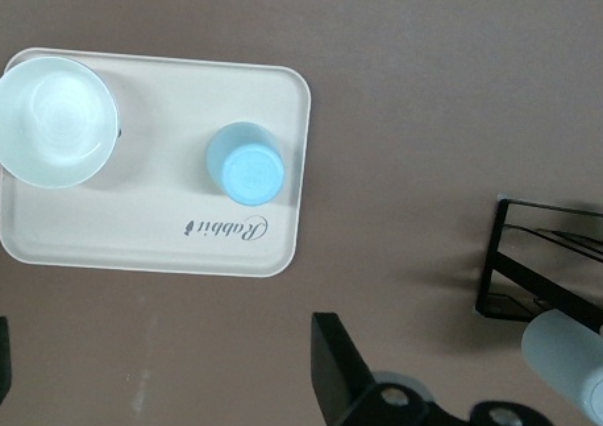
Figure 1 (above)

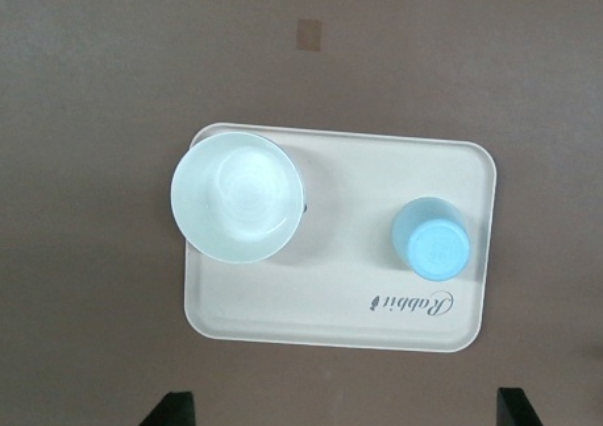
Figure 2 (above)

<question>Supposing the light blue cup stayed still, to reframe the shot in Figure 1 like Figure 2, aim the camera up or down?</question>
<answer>up</answer>
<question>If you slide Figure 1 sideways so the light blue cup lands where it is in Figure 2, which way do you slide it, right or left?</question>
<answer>right</answer>
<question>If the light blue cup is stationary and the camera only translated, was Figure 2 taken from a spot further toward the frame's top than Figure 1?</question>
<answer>yes</answer>
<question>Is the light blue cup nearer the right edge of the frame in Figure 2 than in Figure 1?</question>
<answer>yes</answer>
